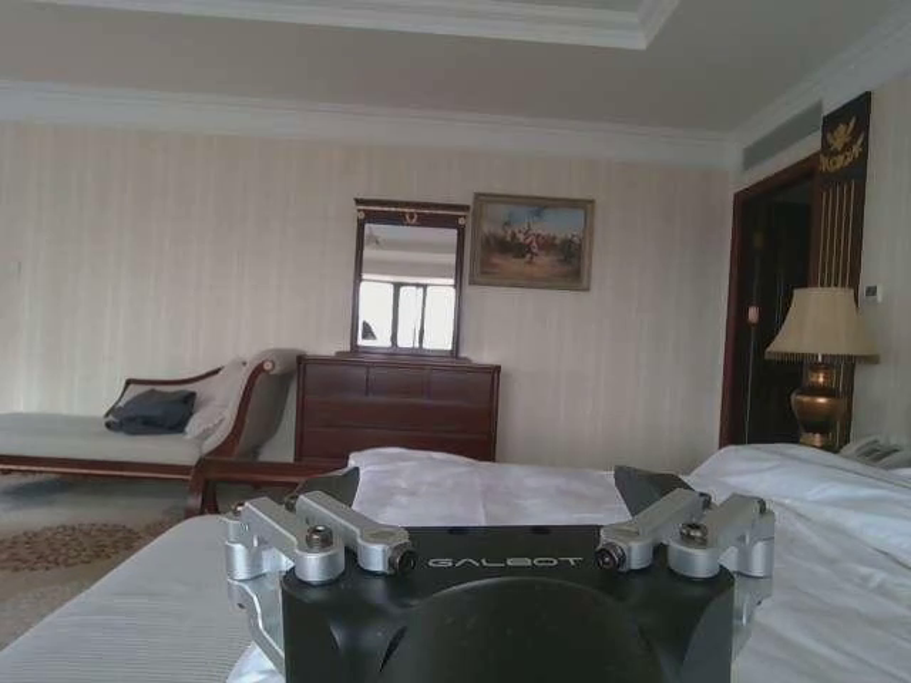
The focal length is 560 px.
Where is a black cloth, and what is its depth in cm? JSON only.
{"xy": [157, 411], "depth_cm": 301.8}
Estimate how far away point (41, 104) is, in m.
3.525
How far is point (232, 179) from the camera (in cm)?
359.5
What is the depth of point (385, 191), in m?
3.638
